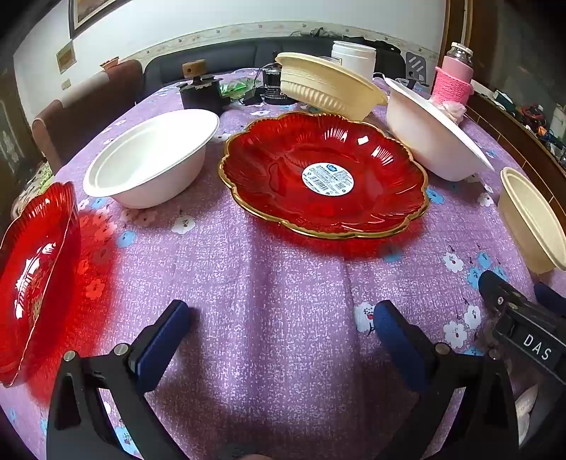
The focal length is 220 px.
camera to point (456,248) distance pls 5.1 inches
Distance of point (277,282) from the lens? 4.6 inches
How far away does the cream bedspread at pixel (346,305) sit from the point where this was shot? no cream bedspread in view
Does this frame include the gilt-rimmed scalloped red plate? yes
When you look at this photo, can you tell me which of the two, point (343,327) or the smooth white bowl at pixel (152,159), is positioned farther away from the camera that took it? the smooth white bowl at pixel (152,159)
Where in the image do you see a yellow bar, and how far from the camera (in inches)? no yellow bar in view
